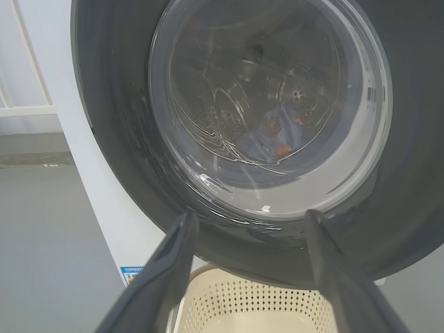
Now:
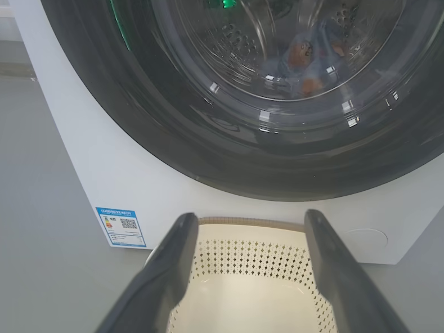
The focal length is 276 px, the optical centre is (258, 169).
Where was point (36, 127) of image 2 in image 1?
[54, 207]
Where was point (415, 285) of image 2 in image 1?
[400, 299]
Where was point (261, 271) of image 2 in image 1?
[265, 307]
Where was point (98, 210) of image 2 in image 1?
[122, 269]
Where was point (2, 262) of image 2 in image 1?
[37, 329]
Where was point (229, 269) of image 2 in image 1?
[237, 308]
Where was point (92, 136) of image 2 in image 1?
[120, 208]
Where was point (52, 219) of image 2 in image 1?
[77, 285]
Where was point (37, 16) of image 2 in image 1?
[85, 130]
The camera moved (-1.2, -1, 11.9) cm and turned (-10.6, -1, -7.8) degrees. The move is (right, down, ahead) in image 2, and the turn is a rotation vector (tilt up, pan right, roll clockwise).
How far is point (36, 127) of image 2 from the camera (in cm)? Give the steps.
In image 1: (54, 207)
Lens distortion: too large to triangulate
Depth ~ 75.1 cm
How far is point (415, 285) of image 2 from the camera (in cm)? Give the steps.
In image 1: (400, 299)
Lens distortion: small
Without the rotation = (400, 299) rotated by (10.6, 1, 7.8) degrees = (381, 259)
Parallax in x = 381 - 415 = -34 px
Pixels from centre = 381 - 258 = 123 px
Depth = (focal length * move right - pixels from centre * move ahead) / parallax = (276 * (-1.2) - 123 * 11.9) / (-34) = (-331.2 - 1463.7) / (-34) = -1794.9 / (-34) = 52.8 cm
